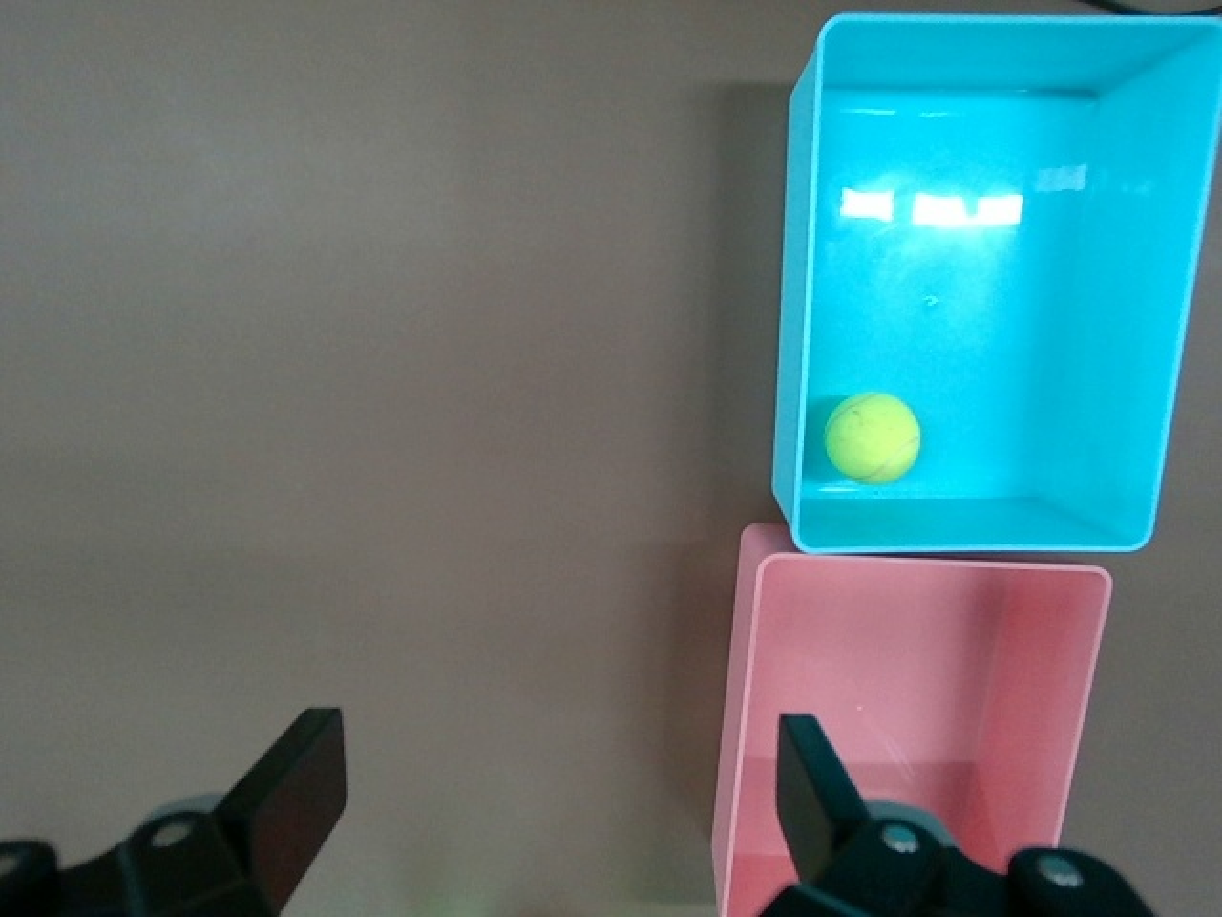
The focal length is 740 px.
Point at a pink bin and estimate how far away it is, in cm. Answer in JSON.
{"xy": [944, 673], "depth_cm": 60.8}
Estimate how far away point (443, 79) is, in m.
0.505
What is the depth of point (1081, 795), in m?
0.633
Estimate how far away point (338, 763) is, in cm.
14.8
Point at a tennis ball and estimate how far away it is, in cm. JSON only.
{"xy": [871, 438], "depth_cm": 50.8}
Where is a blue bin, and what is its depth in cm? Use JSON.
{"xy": [999, 190], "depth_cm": 53.2}
